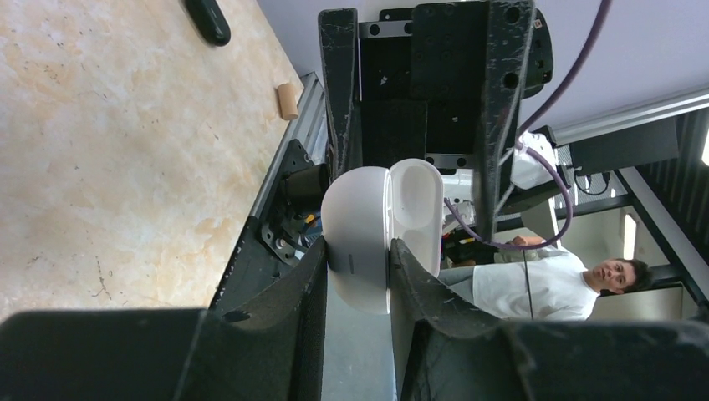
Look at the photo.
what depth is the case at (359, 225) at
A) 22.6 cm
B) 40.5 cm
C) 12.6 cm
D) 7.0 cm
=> C
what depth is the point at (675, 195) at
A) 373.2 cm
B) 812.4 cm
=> A
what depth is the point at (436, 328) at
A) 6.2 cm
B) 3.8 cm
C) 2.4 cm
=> A
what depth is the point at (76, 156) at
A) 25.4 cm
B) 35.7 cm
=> A
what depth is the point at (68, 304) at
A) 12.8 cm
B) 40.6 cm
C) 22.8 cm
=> C
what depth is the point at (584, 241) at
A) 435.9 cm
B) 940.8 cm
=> A
